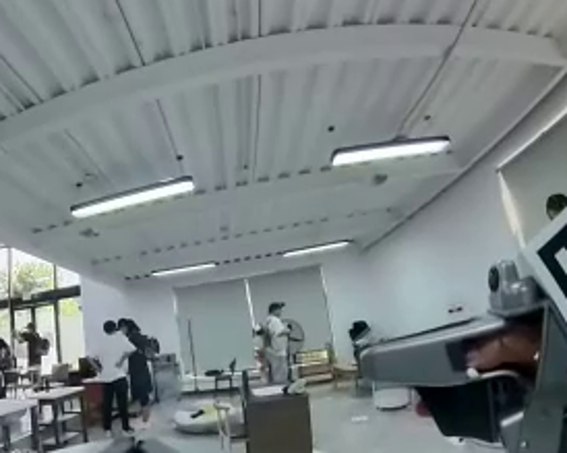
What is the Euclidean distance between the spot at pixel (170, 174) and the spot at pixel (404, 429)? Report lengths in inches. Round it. 141in.
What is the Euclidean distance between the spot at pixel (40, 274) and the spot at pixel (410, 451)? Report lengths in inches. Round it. 210in.
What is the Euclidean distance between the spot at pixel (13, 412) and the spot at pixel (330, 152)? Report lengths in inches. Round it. 159in.
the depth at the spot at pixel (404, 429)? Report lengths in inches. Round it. 122in.
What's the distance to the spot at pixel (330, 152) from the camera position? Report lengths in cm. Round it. 359cm.
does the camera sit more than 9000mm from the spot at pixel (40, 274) No.
